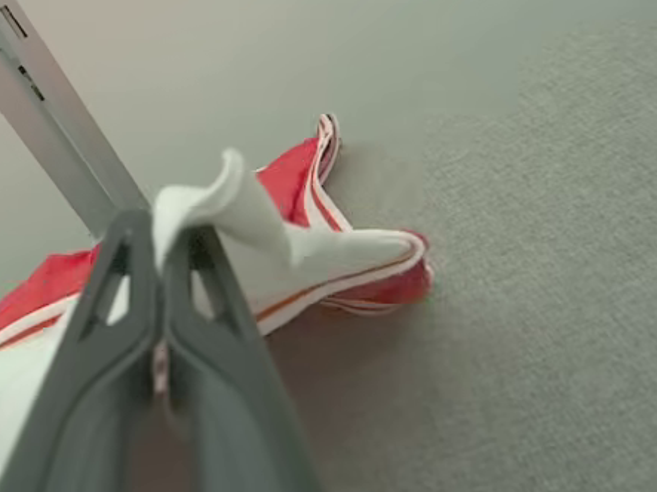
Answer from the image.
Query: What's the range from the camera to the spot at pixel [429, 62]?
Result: 0.728 m
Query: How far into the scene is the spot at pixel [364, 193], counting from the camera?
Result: 0.379 m
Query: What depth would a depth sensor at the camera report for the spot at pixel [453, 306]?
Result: 0.293 m
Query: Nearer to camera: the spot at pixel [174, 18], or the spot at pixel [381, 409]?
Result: The spot at pixel [381, 409]
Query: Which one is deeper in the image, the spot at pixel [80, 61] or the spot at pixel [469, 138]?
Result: The spot at pixel [80, 61]
